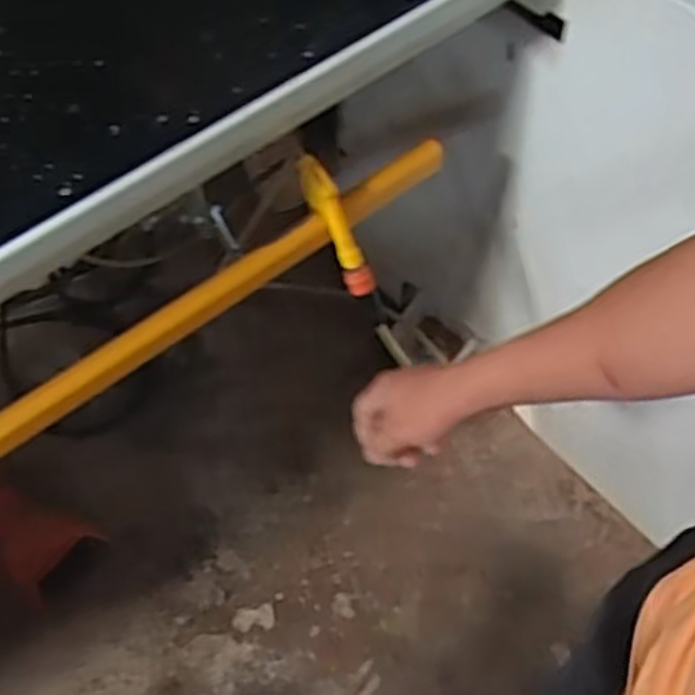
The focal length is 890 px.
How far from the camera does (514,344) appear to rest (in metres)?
0.667

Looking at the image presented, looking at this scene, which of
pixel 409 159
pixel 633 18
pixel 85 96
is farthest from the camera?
pixel 409 159

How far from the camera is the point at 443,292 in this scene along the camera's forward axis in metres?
1.656

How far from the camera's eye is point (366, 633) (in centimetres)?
145.7

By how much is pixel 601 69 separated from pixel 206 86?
42.7cm

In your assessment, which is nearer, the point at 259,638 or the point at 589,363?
the point at 589,363

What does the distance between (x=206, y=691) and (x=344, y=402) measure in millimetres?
581

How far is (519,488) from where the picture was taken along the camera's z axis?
159.3 cm

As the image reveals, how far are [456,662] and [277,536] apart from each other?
0.365 meters

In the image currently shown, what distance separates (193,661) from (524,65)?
3.431ft

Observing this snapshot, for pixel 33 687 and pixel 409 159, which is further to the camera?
pixel 33 687

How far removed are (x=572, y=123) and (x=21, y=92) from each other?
0.588 metres

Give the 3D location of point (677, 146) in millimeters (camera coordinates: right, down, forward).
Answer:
(341, -208, 923)

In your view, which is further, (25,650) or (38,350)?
(38,350)

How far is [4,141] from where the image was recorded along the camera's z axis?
2.464ft

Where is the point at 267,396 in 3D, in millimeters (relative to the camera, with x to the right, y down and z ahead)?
(-156, 96, 1737)

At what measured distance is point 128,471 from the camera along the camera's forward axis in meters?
1.579

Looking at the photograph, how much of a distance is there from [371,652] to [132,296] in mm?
868

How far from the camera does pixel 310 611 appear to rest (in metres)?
1.481

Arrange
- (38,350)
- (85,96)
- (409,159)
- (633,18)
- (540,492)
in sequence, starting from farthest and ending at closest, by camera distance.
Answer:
(38,350)
(540,492)
(409,159)
(633,18)
(85,96)

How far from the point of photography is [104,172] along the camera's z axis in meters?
0.735

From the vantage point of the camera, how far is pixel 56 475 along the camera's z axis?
1.520 metres

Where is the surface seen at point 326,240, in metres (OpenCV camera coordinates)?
(-0.024, -0.117, 0.966)
